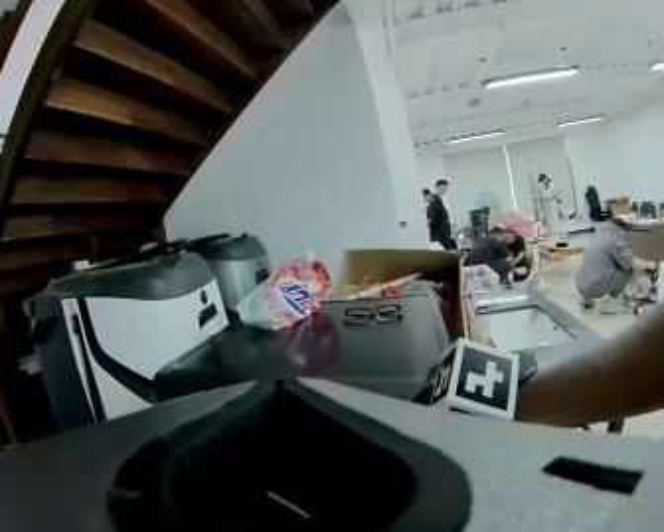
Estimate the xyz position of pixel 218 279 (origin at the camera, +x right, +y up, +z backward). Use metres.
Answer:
(-0.591, -0.080, -1.495)

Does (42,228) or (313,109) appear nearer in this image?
(42,228)

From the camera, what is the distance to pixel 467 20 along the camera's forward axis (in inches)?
76.29

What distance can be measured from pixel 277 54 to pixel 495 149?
5.33 meters

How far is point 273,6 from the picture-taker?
1.34 m

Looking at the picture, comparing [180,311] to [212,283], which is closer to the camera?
[180,311]

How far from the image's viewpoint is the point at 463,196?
5.81 meters

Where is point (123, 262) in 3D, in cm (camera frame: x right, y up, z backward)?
(-72.0, 0.1, -88.4)

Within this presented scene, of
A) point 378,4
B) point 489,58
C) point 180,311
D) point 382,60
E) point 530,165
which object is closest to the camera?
point 180,311

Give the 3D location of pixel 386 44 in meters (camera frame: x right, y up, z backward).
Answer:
(0.494, 1.711, -2.013)

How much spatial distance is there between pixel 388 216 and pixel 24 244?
7.474 ft

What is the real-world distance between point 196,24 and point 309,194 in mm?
1181

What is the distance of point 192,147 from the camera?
181.5cm

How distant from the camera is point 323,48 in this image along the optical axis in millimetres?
1659

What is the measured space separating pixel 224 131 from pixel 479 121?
470.7 cm

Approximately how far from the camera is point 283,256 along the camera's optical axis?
6.615ft

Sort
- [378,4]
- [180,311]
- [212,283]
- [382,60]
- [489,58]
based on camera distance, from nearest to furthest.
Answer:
[180,311]
[212,283]
[378,4]
[382,60]
[489,58]

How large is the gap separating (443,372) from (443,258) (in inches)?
46.91

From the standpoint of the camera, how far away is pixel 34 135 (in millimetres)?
838

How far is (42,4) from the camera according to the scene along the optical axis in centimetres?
61.3

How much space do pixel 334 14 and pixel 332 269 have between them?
1.71 metres

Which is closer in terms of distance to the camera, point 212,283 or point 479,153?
point 212,283

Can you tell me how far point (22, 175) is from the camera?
0.93m
